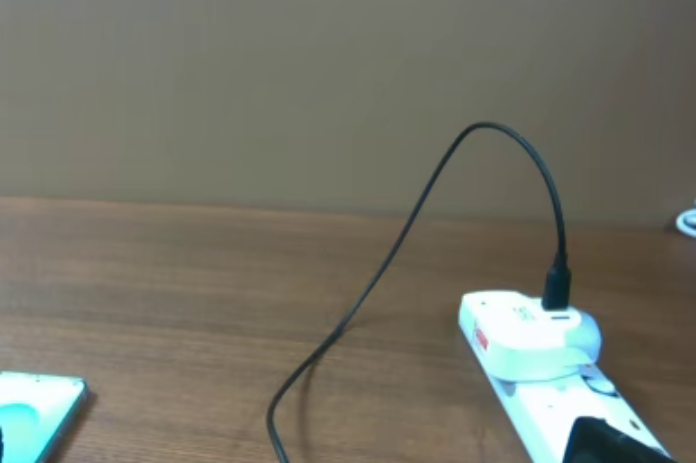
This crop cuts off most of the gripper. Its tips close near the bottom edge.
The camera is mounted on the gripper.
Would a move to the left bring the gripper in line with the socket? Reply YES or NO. NO
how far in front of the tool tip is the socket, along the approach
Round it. about 19 cm
